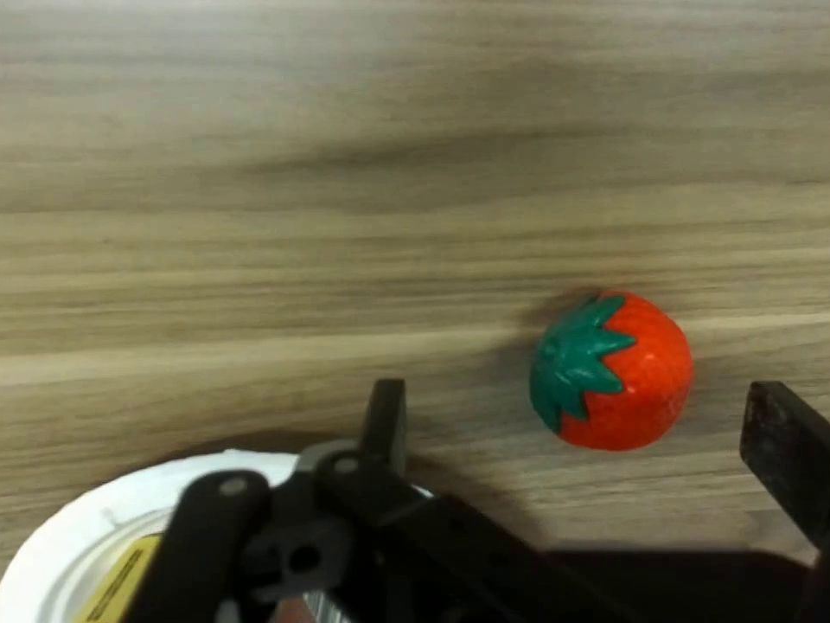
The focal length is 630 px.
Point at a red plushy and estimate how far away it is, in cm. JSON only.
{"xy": [644, 390], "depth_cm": 16.3}
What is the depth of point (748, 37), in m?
0.166
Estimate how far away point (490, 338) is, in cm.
20.2
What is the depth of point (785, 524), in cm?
23.6
